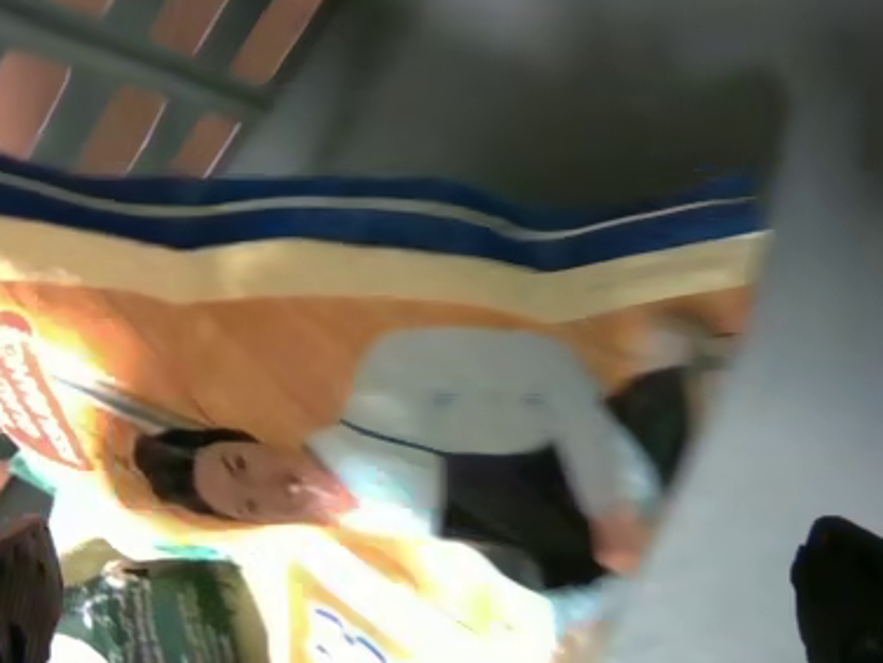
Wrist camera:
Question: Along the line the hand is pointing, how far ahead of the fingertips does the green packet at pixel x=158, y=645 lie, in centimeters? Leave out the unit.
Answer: 2.3

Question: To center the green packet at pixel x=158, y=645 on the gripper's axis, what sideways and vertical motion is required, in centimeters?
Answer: 4.6 to the left, then 4.3 down

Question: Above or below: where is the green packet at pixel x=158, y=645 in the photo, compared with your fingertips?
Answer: below

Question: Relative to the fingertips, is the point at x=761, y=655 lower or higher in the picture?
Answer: lower

